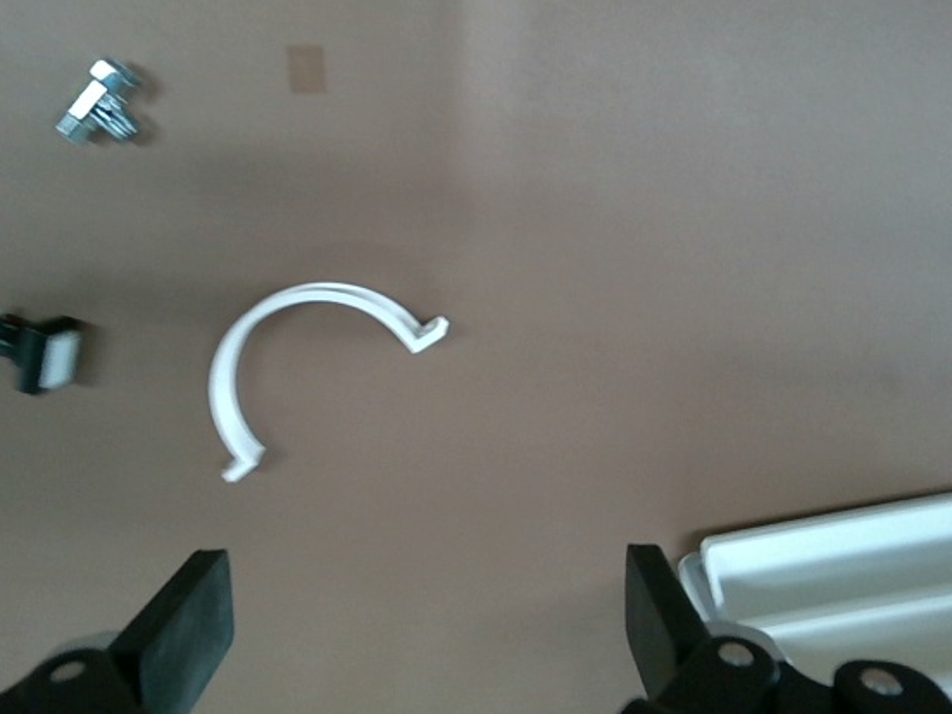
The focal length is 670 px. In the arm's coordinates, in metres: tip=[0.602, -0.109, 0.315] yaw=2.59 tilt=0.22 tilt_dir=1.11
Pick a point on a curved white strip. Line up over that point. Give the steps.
Curved white strip: pixel (418, 335)
Going straight down, the gripper lands at: (449, 258)
Gap right in the image ≈ -0.024 m
Gap up in the image ≈ -0.052 m
Image right, in the arm's axes = (cos(yaw), sin(yaw)) = (cos(2.59), sin(2.59)) = (-0.852, 0.524)
Image up, in the arm's axes = (-sin(yaw), cos(yaw)) = (-0.524, -0.852)
Move = gap right * image right + gap up * image up = -0.024 * (-0.852, 0.524) + (-0.052) * (-0.524, -0.852) = (0.048, 0.032) m
New position = tip + move = (0.602, -0.109) + (0.048, 0.032) = (0.650, -0.077) m
Length of the move = sqrt(0.048^2 + 0.032^2) = 0.058 m
Lined up before the move (within 0.02 m)? 0.058 >= 0.02, so no
